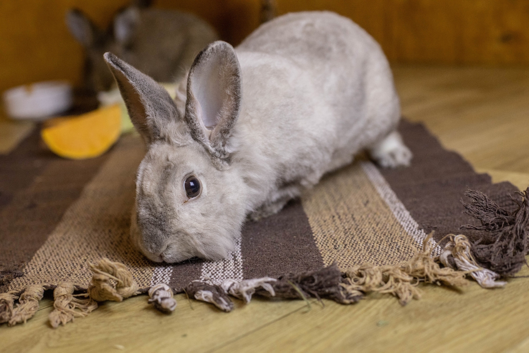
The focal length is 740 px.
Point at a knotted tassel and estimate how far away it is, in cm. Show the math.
Position in the image: (313, 285)
Edge pixels: (257, 289), (363, 294)
Span in pixels = sqrt((363 - 257)**2 + (294 - 289)**2) = 106 px
True span ~ 7.6 cm
Depth = focal length * true span / span in pixels = 740 * 7.6 / 106 = 53.1 cm
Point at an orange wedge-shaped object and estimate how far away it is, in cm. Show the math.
Position in the image: (83, 133)
Edge pixels: (46, 142), (120, 123)
Span in pixels = sqrt((120 - 46)**2 + (142 - 123)**2) = 76 px
True span ~ 9.5 cm
Depth = focal length * true span / span in pixels = 740 * 9.5 / 76 = 92.5 cm
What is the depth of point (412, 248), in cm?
57.4
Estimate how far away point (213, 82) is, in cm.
58.3
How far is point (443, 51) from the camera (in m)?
1.27
